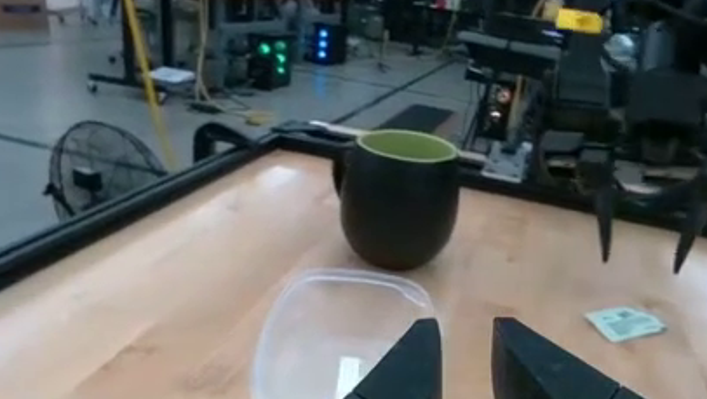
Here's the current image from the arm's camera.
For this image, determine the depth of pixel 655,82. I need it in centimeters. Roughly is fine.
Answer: Approximately 38 cm.
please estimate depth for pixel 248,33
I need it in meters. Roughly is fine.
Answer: Roughly 4.38 m.
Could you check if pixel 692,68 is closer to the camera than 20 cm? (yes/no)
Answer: no
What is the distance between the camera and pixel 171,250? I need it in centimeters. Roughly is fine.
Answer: 49 cm from the camera.
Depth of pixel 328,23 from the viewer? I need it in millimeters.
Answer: Roughly 4916 mm.
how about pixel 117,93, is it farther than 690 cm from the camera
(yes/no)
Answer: no
